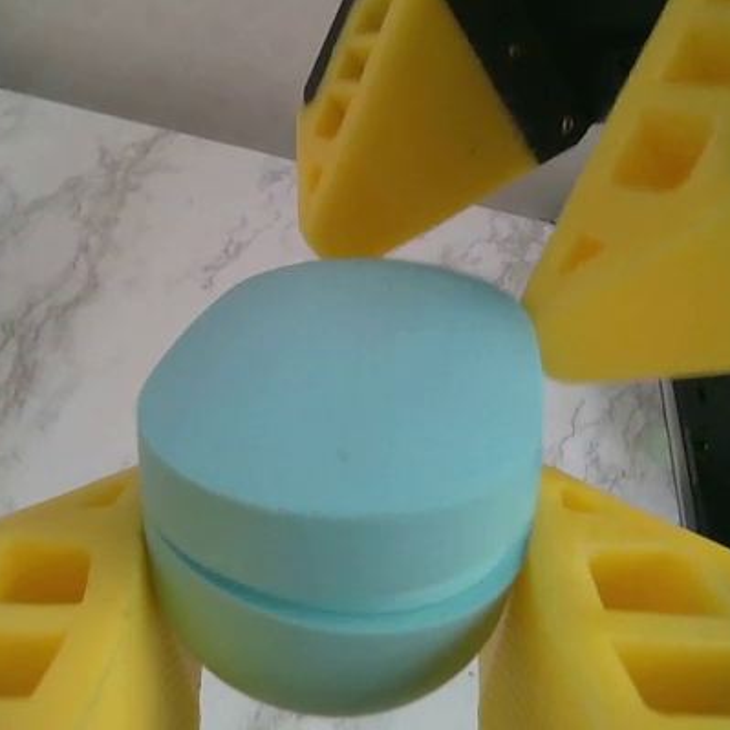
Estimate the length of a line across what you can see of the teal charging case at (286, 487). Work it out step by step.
Actual span ≈ 3.7 cm
Opposite edges: (143, 487), (536, 487)
Span in pixels = 536 − 143 = 393 px
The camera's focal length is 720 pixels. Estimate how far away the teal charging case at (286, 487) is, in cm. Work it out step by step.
Distance = focal length × actual span / span in pixels = 720 × 3.7 / 393 = 6.8 cm
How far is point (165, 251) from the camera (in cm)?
58.9
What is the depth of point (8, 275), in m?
0.544
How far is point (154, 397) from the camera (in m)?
0.071
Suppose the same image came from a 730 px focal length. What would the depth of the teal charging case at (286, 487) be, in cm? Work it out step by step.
Distance = focal length × actual span / span in pixels = 730 × 3.7 / 393 = 6.9 cm
